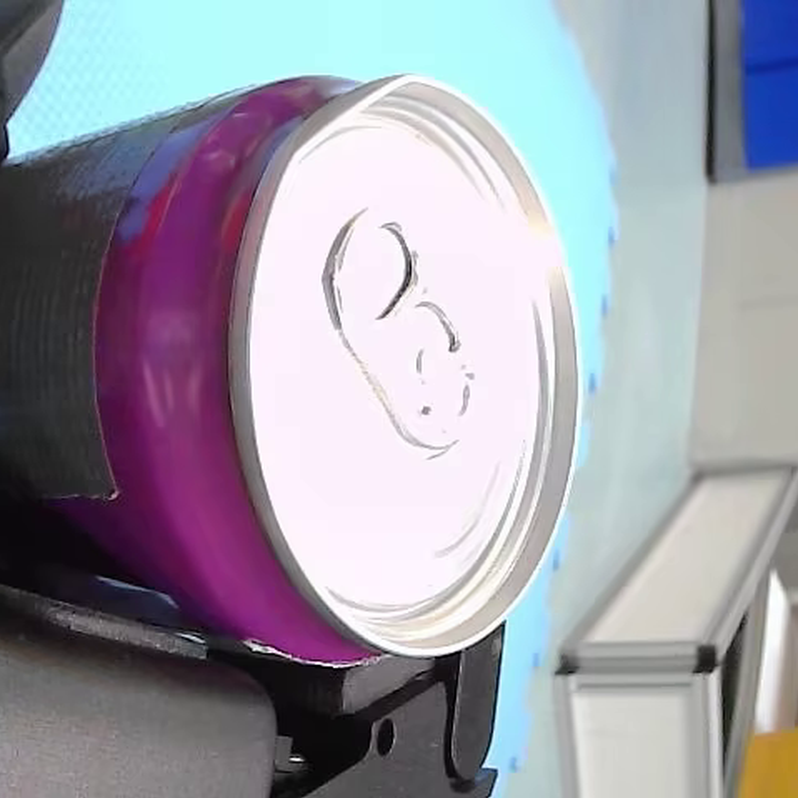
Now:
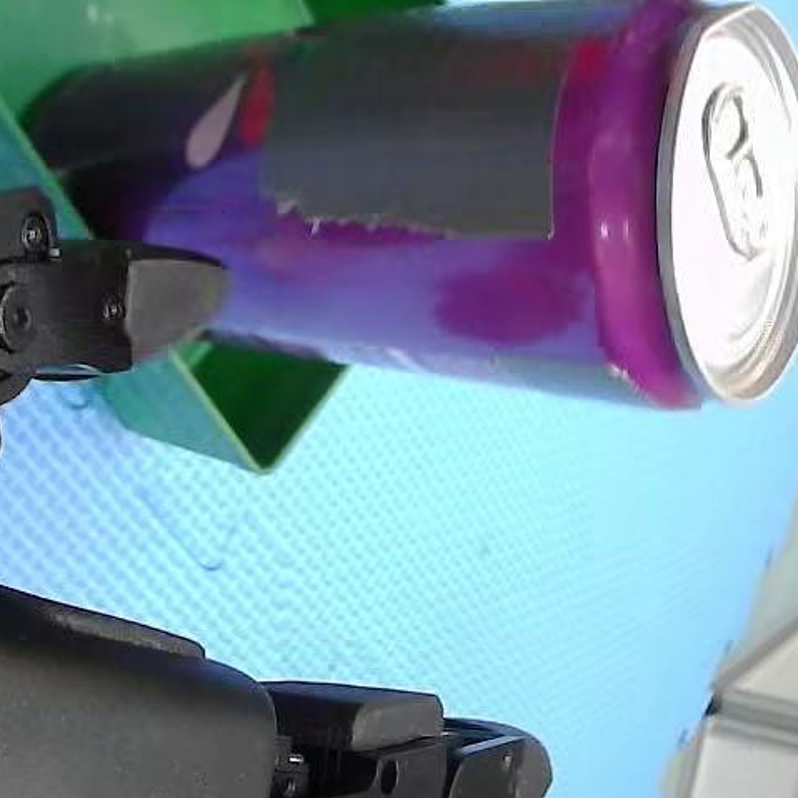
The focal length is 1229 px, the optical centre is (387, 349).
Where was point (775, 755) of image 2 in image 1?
[653, 692]
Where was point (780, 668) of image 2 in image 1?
[632, 607]
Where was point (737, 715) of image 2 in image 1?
[597, 668]
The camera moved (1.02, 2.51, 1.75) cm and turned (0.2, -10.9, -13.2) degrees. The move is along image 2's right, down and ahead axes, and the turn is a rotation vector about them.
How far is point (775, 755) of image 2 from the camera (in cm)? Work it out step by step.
Match in image 1: (653, 692)
Lens distortion: too large to triangulate
Estimated depth ≈ 115.9 cm
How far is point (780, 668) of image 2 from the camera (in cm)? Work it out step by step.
Match in image 1: (632, 607)
Lens distortion: too large to triangulate
Estimated depth ≈ 128.8 cm
